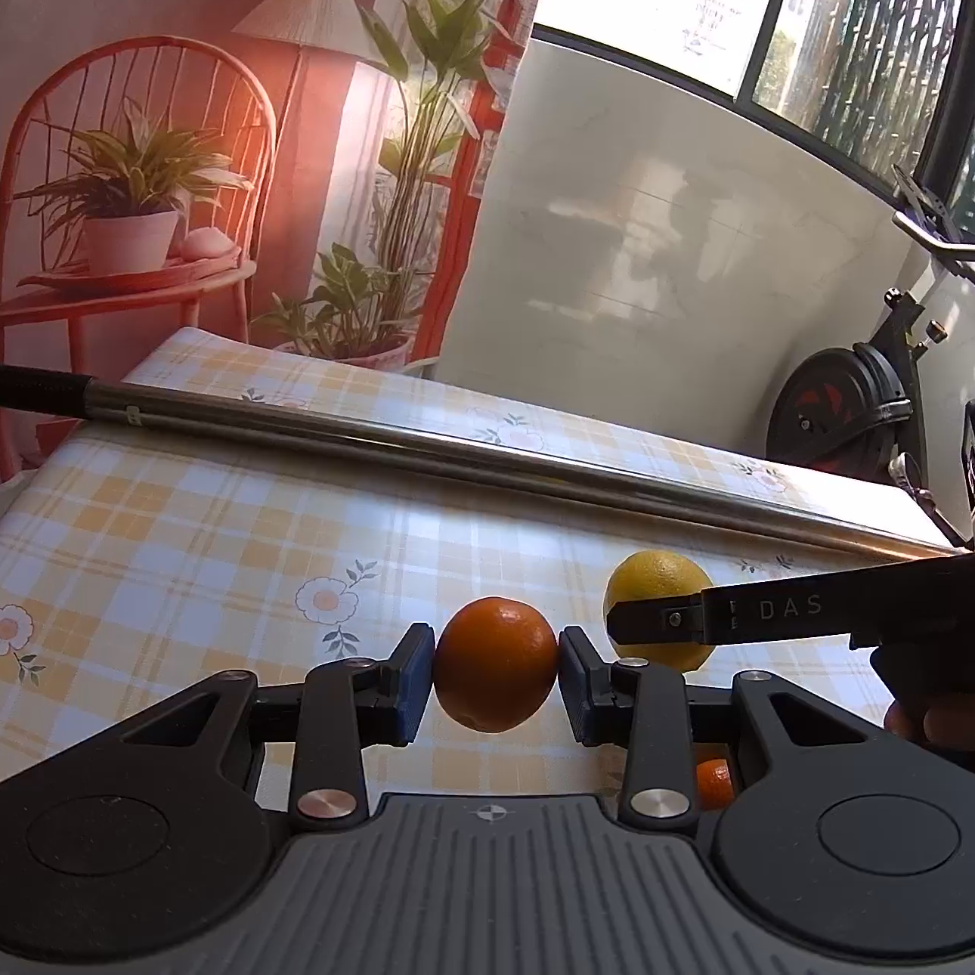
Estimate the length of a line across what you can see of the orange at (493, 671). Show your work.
Actual size ≈ 3.5 cm
Edge pixels: (479, 730), (511, 600)
Size in the image = √((511 - 479)² + (730 - 600)²) = 134 px
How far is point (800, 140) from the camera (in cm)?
114.8
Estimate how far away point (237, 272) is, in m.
0.756
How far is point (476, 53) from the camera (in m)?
0.791
